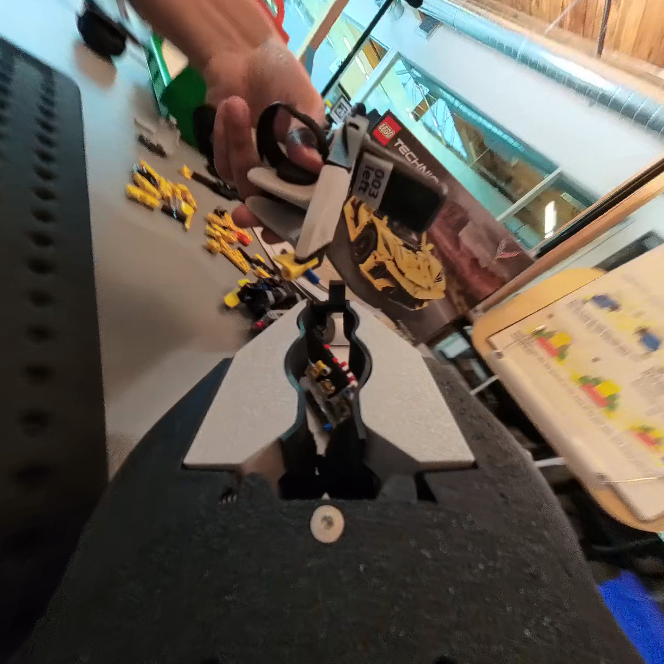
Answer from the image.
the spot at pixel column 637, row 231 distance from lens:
282.4cm
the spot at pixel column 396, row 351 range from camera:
9.7cm
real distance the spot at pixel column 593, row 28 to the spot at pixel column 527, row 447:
457.6cm
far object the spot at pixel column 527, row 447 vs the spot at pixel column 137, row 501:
the spot at pixel column 527, row 447
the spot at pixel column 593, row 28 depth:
306.5cm
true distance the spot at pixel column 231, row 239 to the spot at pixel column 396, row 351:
30.4cm
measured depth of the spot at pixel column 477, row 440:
6.8cm
